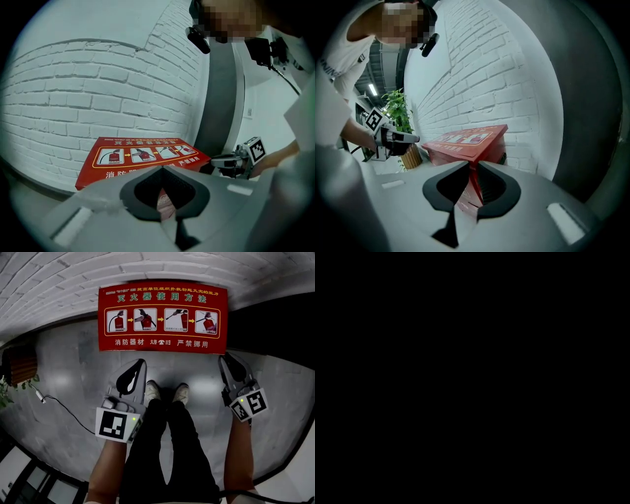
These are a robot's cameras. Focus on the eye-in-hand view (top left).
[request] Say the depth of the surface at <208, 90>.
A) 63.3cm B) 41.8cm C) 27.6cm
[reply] B
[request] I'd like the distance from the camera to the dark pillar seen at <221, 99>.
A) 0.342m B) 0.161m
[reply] A
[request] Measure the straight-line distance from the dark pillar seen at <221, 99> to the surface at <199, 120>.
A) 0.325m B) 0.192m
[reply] B
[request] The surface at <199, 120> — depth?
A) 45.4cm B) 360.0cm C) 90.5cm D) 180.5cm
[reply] A
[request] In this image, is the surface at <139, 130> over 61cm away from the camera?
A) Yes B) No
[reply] B
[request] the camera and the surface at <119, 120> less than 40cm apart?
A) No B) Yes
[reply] B
